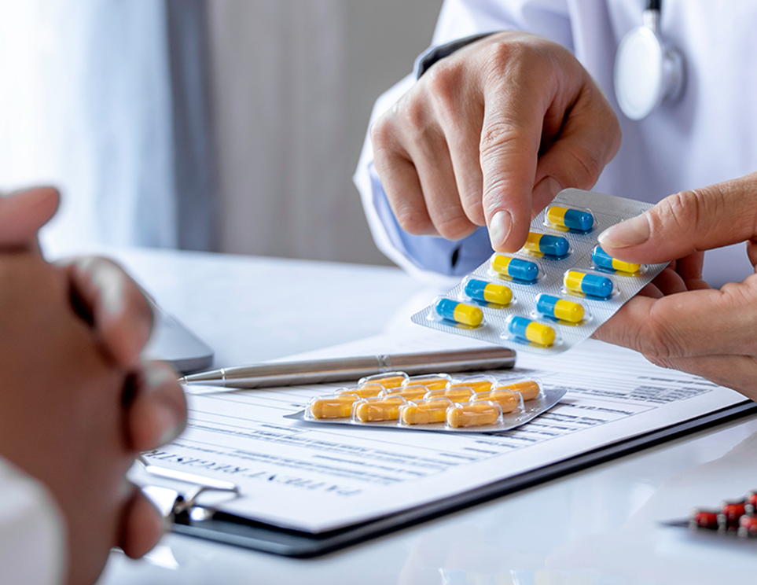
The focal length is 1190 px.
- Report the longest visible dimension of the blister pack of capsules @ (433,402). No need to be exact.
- 10 centimetres
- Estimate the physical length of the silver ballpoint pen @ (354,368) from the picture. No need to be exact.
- 14 centimetres
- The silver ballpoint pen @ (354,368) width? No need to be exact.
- 1 centimetre
